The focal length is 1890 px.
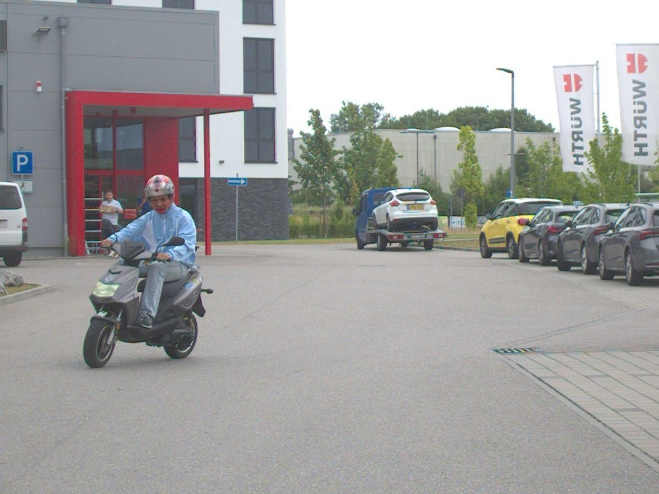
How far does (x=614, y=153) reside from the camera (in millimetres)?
63167

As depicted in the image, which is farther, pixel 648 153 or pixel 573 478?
pixel 648 153

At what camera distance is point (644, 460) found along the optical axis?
435 inches

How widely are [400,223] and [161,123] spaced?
16435 mm

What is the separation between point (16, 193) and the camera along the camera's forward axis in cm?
4353

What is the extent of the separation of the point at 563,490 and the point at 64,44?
4141 centimetres

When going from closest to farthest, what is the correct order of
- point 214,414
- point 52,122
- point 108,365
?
1. point 214,414
2. point 108,365
3. point 52,122

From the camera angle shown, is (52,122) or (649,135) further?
(649,135)

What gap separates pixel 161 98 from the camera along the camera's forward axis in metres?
50.6

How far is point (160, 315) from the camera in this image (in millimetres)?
17362

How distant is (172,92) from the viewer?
5081 centimetres

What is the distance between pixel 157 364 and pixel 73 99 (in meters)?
33.6

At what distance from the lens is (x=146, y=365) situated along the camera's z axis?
17.1m

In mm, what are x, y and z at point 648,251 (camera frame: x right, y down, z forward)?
(5618, 82, 33189)

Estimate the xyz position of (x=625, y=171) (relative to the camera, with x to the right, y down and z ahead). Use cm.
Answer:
(983, -250, 6256)

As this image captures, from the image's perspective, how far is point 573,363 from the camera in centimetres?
1736

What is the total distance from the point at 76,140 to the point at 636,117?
19.5 meters

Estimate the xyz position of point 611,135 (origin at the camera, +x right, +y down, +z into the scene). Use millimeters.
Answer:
(10082, -3947, 67457)

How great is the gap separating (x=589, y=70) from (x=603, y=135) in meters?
2.38

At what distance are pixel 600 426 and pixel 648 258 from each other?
68.9 feet

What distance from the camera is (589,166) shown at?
67756 mm

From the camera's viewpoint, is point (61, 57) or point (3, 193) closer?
point (3, 193)

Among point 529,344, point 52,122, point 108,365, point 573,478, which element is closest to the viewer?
point 573,478
